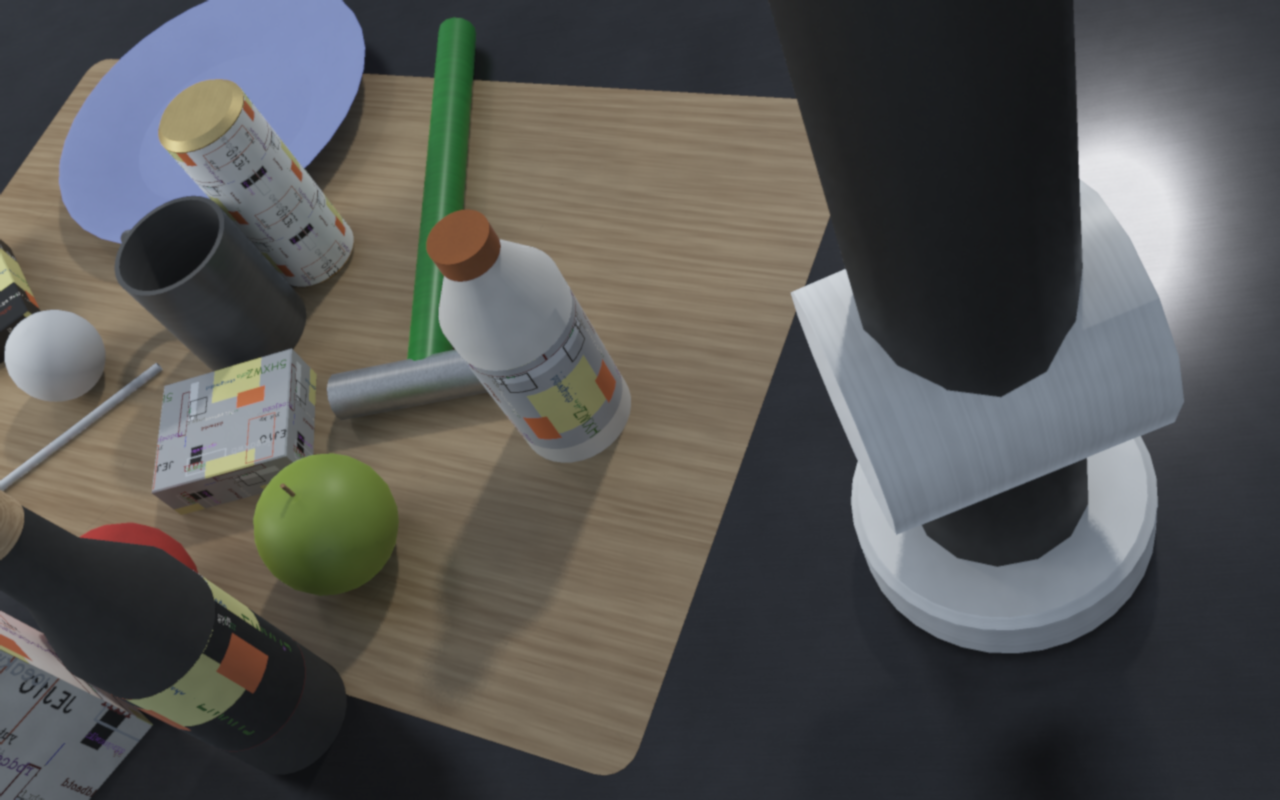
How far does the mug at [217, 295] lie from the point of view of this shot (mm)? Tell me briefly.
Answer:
Depth: 713 millimeters.
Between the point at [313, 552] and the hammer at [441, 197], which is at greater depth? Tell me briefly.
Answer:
My answer is the hammer at [441, 197].
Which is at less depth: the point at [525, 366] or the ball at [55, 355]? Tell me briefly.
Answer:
The point at [525, 366] is in front.
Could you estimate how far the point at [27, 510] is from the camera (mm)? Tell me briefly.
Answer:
Roughly 473 millimeters.
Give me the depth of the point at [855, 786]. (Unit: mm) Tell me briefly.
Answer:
About 538 millimeters.
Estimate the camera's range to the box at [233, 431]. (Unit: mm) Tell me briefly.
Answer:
711 millimeters, roughly.
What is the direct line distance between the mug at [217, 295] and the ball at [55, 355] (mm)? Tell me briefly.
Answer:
About 129 millimeters, straight-line.
